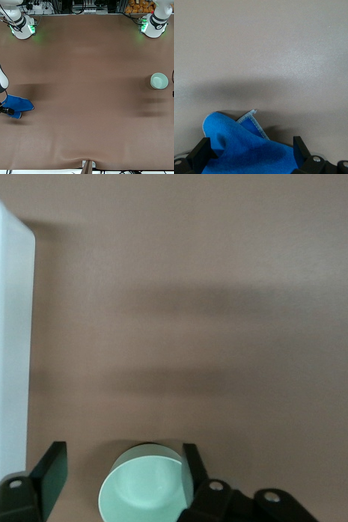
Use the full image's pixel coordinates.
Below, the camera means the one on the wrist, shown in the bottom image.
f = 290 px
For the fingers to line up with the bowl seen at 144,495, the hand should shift 13 mm right.
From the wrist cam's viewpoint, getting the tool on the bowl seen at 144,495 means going down.
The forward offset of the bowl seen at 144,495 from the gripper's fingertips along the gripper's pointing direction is 197 mm.
